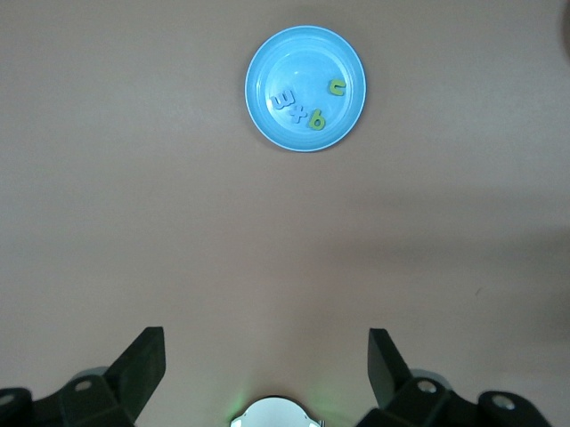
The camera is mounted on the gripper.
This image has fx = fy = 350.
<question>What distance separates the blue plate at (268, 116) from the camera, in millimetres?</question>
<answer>592mm</answer>
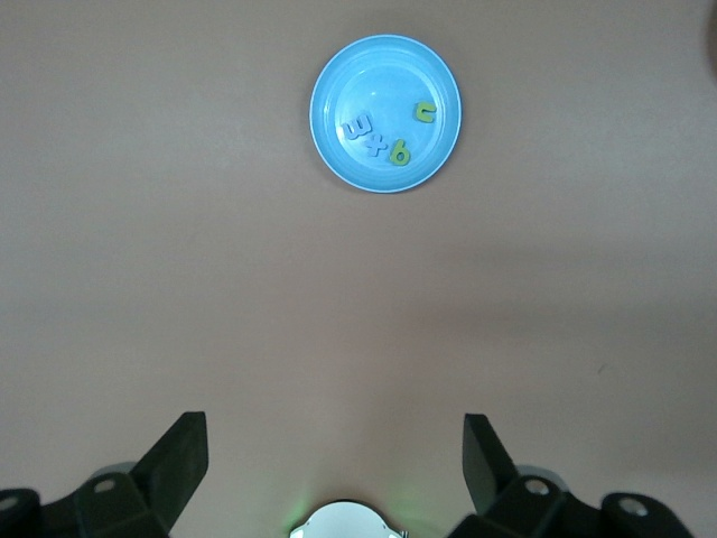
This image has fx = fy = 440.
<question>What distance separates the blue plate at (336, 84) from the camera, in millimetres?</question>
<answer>578mm</answer>
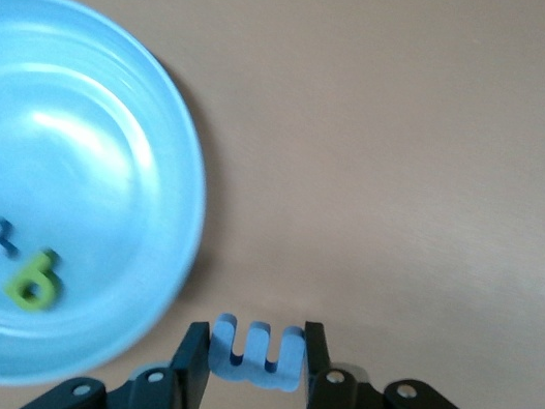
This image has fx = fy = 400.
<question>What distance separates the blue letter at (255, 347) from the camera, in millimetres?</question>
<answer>151mm</answer>
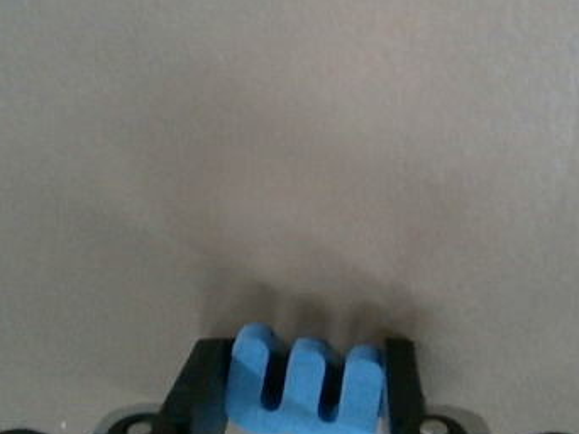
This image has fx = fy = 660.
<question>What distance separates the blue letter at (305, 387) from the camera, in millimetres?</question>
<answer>150mm</answer>
